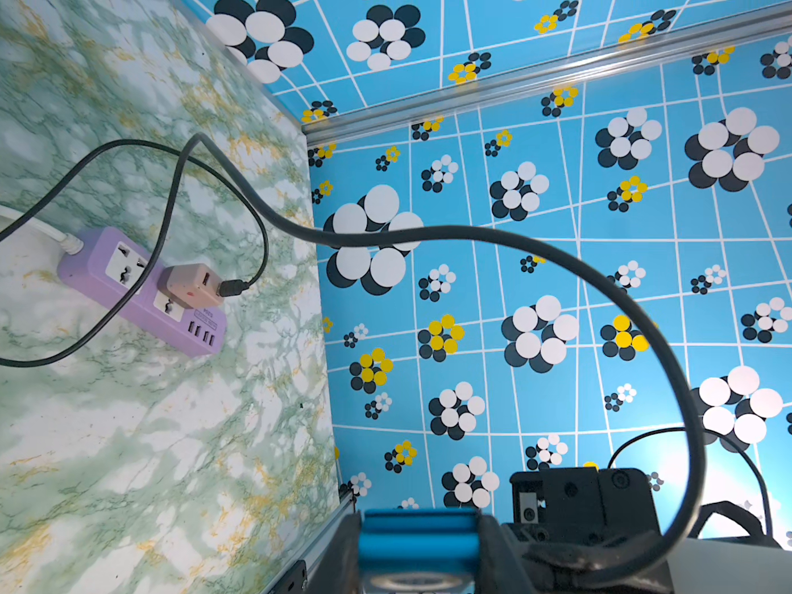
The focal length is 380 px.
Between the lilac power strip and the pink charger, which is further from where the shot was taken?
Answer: pink charger
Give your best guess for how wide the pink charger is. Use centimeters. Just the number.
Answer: 6
